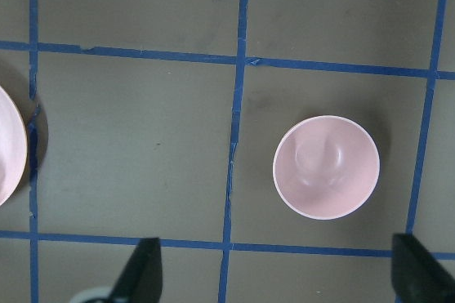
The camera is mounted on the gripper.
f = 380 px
- sideways alignment to the bowl at (327, 162): right by 0.087 meters
- the bowl at (327, 162) along-axis offset from the fingertips: 0.311 meters
